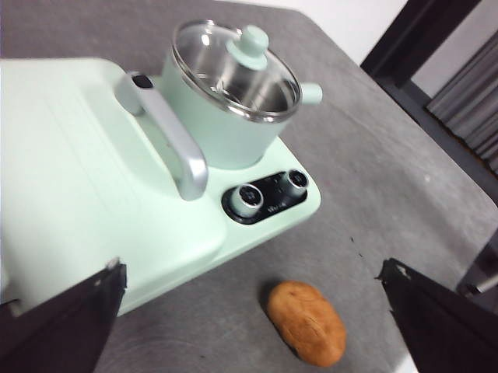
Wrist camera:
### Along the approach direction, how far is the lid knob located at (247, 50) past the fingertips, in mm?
293 mm

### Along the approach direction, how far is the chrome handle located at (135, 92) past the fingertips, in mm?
234 mm

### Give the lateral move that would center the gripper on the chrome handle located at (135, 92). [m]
left 0.112 m

